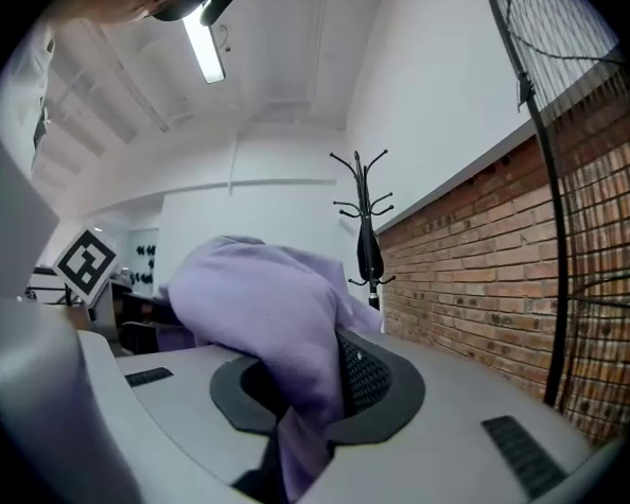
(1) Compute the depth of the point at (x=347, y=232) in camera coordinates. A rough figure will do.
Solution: 65 inches.
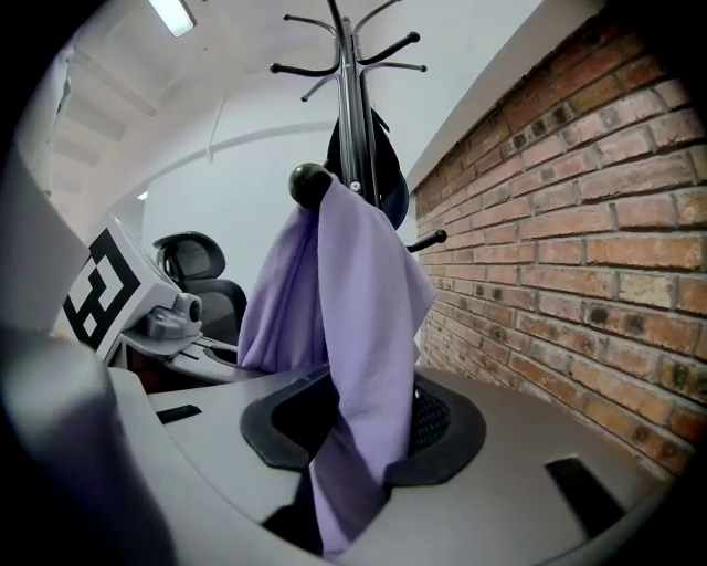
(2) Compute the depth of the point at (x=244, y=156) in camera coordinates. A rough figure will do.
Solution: 38 inches.
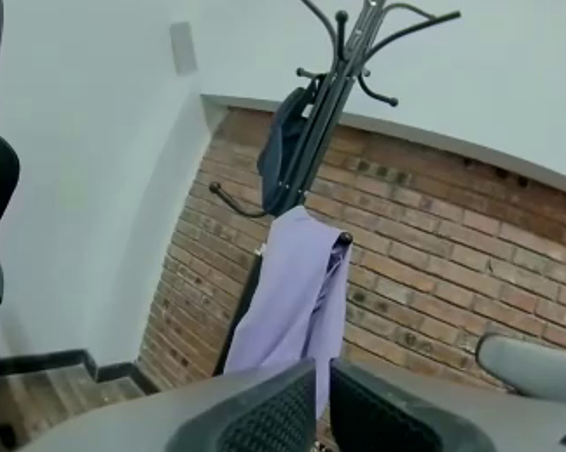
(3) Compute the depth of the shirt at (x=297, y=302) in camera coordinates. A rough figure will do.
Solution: 14 inches.
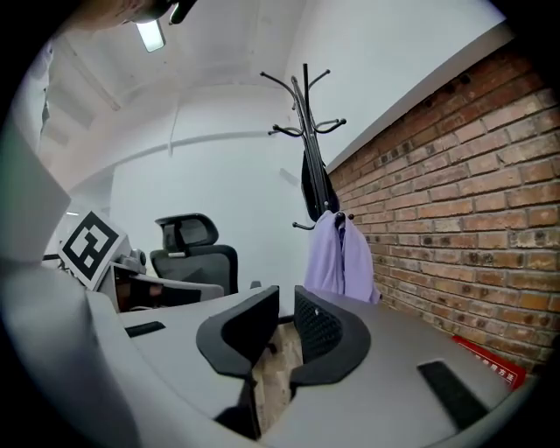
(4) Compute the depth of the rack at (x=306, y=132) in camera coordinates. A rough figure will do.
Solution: 16 inches.
